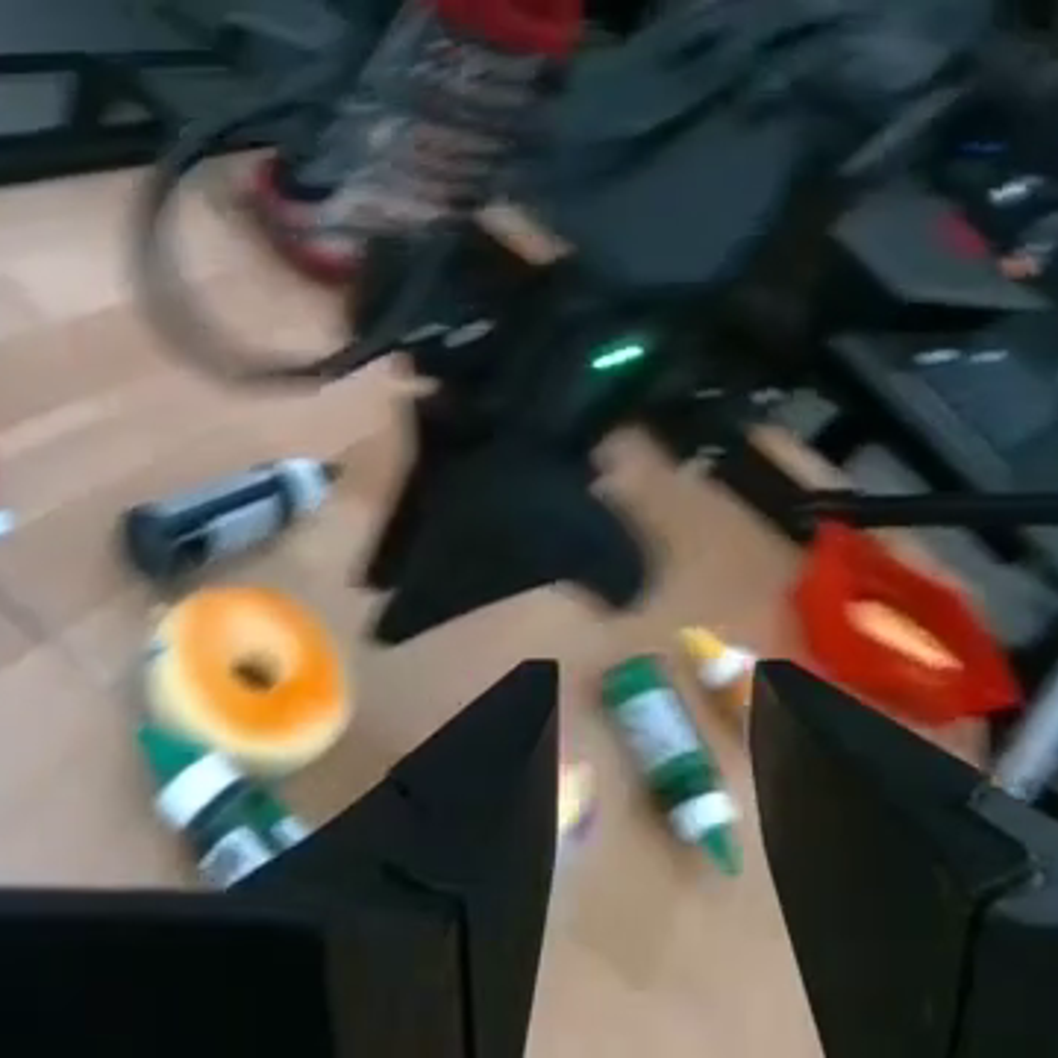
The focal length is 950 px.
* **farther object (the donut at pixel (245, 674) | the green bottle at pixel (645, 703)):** The green bottle
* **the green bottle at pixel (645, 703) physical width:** 36 mm
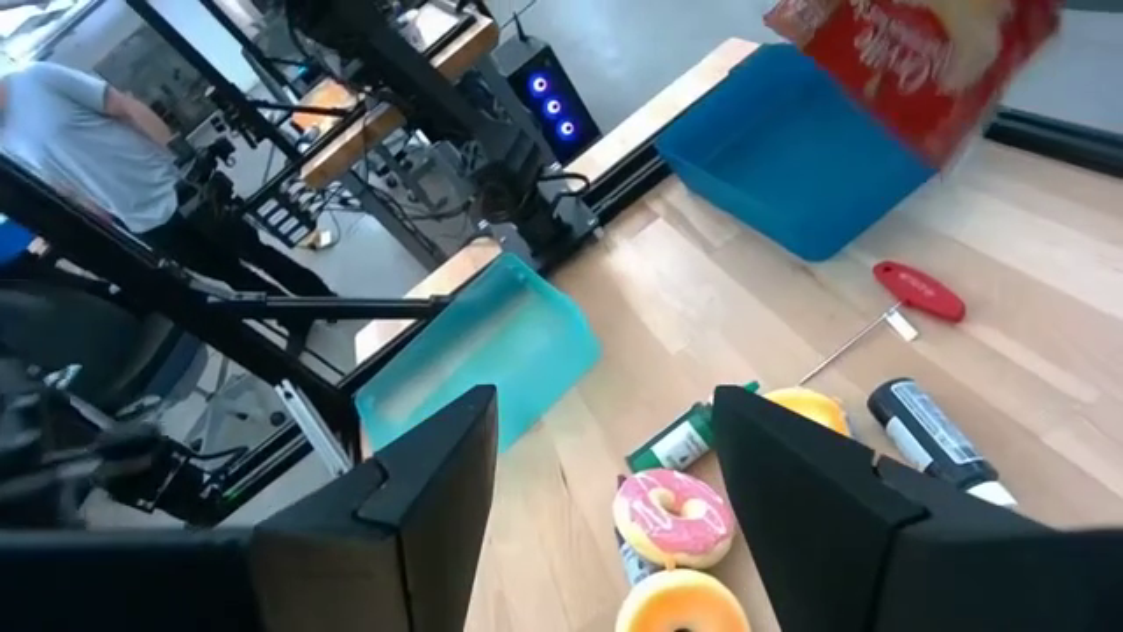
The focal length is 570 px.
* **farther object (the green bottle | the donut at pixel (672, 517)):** The green bottle
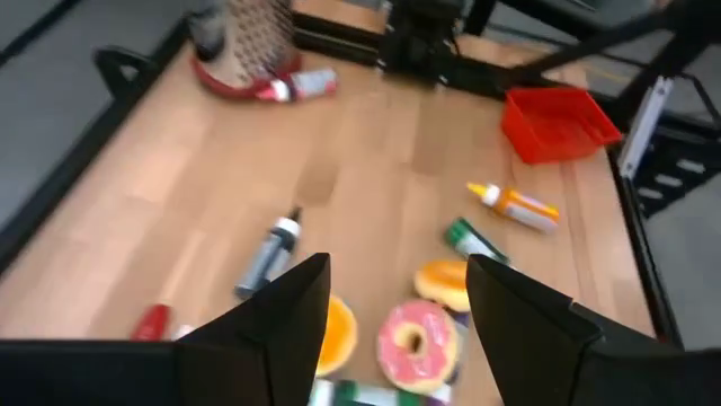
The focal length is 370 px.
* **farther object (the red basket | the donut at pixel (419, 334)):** The red basket
